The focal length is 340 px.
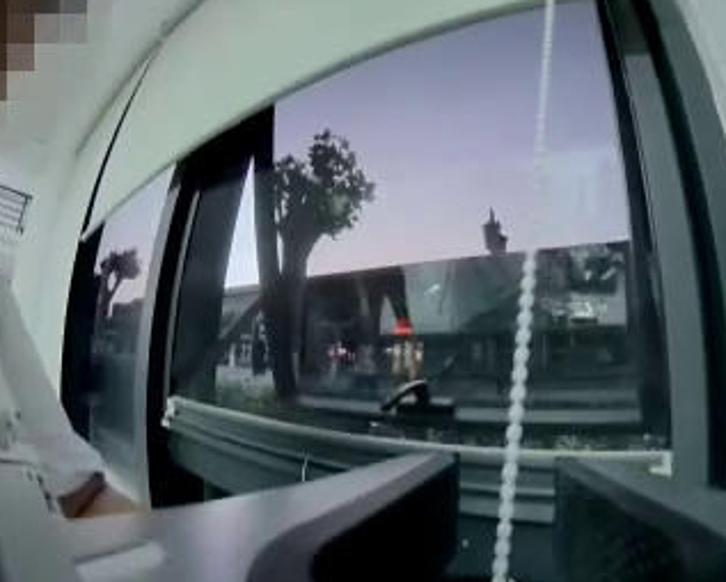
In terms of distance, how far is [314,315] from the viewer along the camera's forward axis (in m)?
0.554

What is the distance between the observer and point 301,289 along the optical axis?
1.930 feet

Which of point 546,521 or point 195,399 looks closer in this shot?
point 546,521

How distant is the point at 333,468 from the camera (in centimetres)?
39.2

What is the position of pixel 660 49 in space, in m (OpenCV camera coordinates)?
(0.271, -0.256, 0.215)

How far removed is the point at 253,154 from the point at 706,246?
873 mm

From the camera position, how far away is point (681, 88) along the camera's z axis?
19.1 centimetres

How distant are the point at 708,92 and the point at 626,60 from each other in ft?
0.351

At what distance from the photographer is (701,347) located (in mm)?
175

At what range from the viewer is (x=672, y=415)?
18.2cm

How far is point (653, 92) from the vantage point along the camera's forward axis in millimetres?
226

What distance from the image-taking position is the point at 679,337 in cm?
18.8

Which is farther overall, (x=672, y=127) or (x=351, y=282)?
(x=351, y=282)

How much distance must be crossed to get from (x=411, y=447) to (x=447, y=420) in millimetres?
54

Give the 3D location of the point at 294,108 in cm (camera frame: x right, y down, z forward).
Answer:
(-17.5, -40.5, 77.9)

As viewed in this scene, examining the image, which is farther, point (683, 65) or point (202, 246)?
point (202, 246)

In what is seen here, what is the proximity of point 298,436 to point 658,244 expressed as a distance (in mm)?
458
